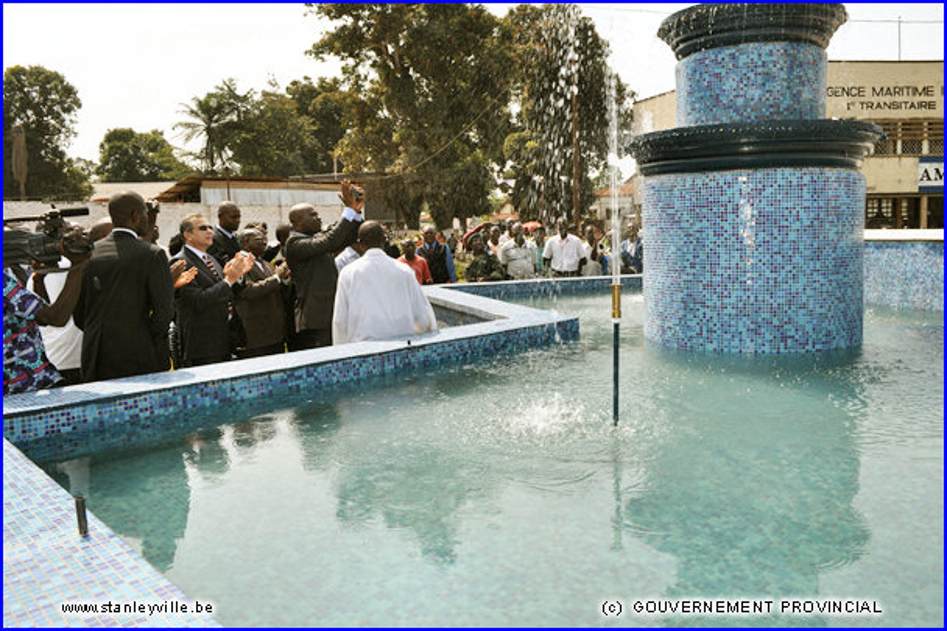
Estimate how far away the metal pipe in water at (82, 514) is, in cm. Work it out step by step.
Endpoints: (79, 495), (84, 537)
Actual size ≈ 13.7 cm
Apparent size = √((84 - 79)² + (537 - 495)²) = 42 px
Focal length ≈ 790 px
Depth = focal length × actual size / apparent size = 790 × 13.7 / 42 = 257.7 cm
